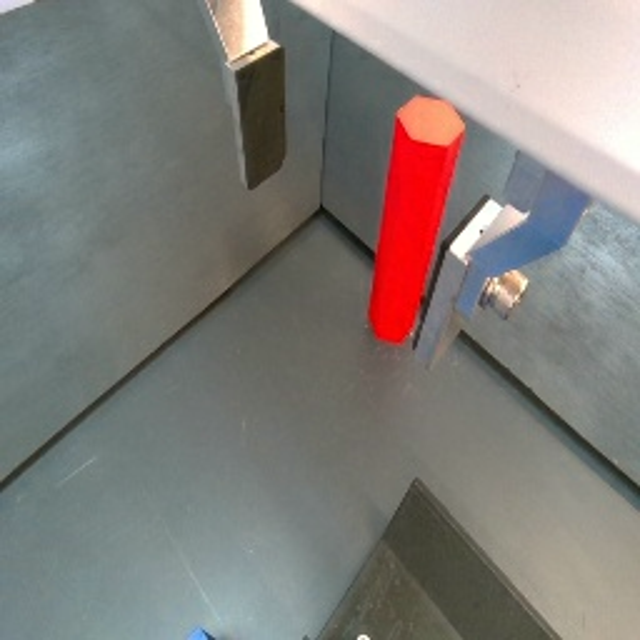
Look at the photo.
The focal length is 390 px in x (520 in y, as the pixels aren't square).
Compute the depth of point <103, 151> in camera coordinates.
I'd say 0.302 m.
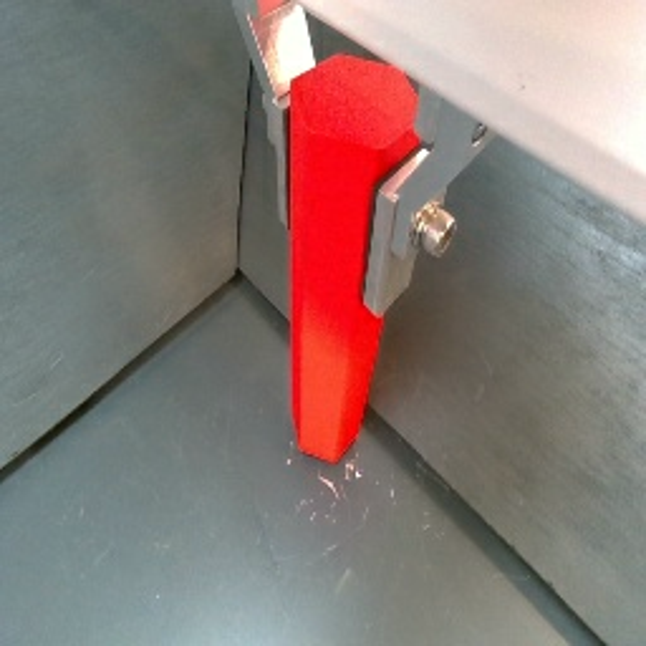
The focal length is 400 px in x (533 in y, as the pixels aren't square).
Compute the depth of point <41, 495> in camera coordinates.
I'd say 0.216 m.
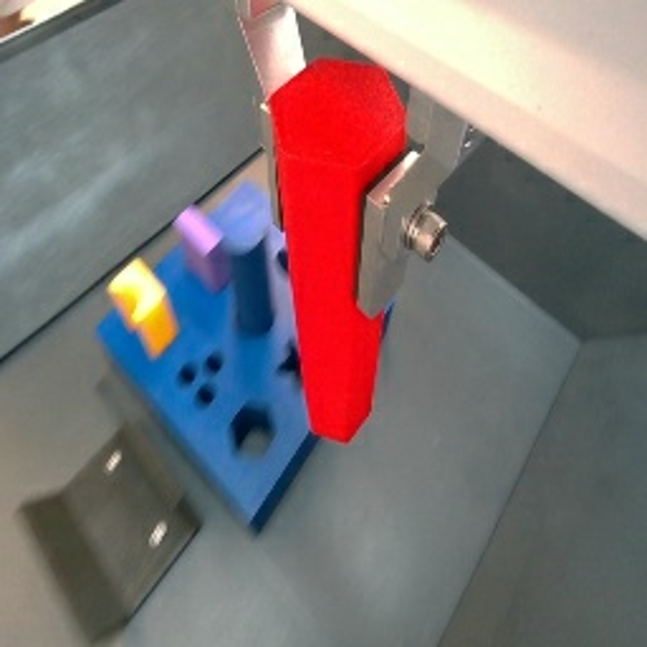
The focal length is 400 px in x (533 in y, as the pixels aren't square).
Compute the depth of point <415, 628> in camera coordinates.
I'd say 0.346 m.
